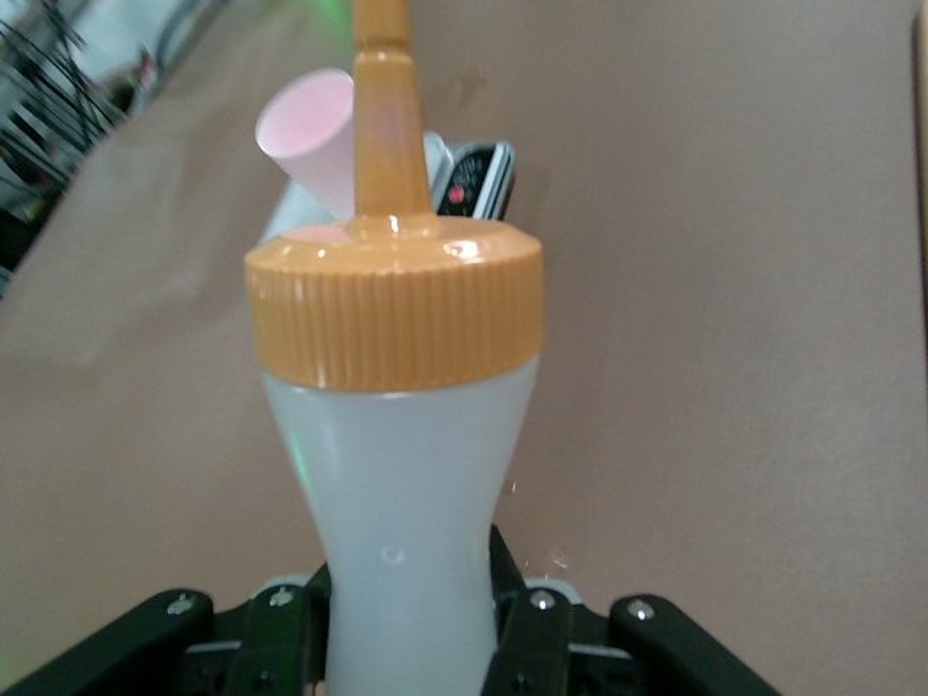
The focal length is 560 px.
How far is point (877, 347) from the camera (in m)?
0.29
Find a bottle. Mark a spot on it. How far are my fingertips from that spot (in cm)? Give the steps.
Where the fingertips would meet: pixel (430, 554), depth ~ 16.4 cm
Bottle: pixel (398, 315), depth ~ 7.5 cm
Forward = object depth - fingertip depth = 7.5 - 16.4 = -8.9 cm
Right of the fingertips ~ 0.2 cm
Down from the fingertips ~ -6.4 cm
Distance = sqrt(forward**2 + right**2 + down**2) = sqrt((-8.9)**2 + 0.2**2 + (-6.4)**2) = 11.0 cm
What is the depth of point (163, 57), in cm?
79.8
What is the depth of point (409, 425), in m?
0.08
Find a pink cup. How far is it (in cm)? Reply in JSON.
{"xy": [305, 134], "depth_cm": 36.0}
